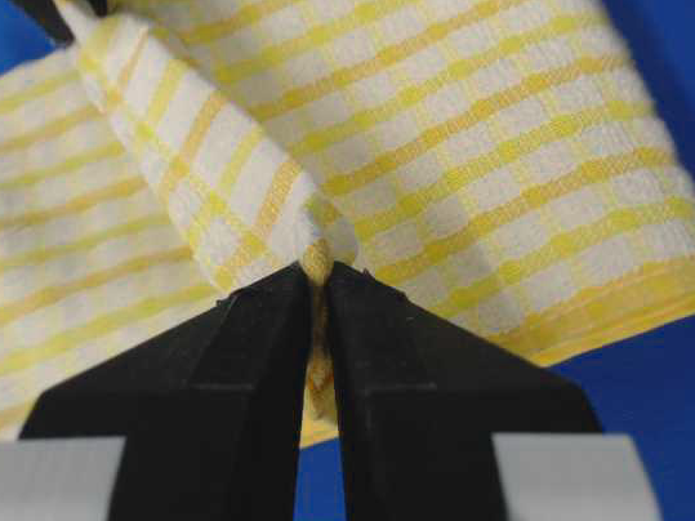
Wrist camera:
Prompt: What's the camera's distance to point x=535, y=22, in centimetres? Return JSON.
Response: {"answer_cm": 21.5}

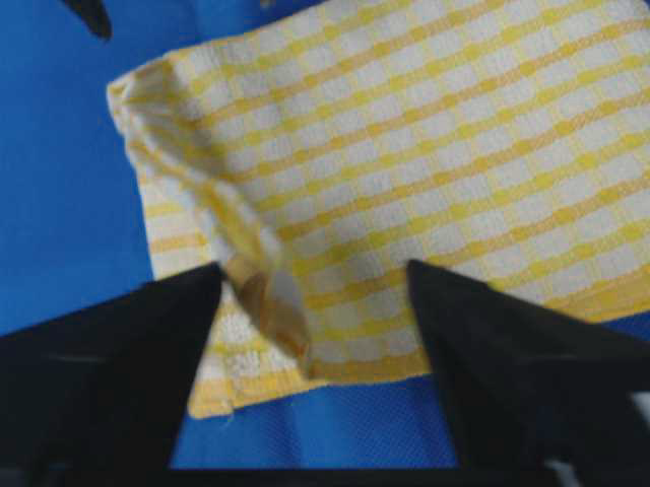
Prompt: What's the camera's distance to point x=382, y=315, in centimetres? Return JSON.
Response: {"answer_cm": 20.3}

